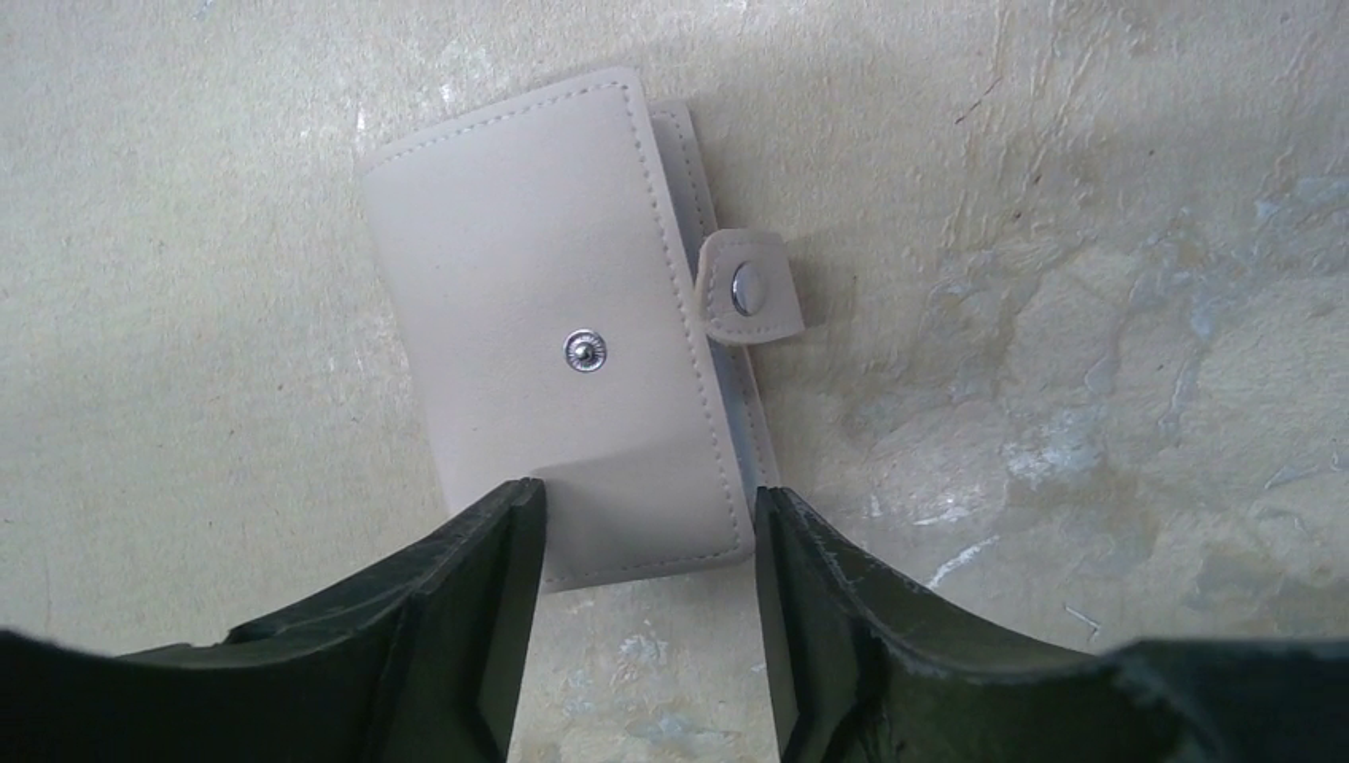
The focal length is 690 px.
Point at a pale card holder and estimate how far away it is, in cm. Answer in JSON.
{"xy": [549, 239], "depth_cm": 13.9}
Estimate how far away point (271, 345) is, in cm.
18.1
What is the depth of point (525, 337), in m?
0.143
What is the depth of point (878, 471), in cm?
17.2
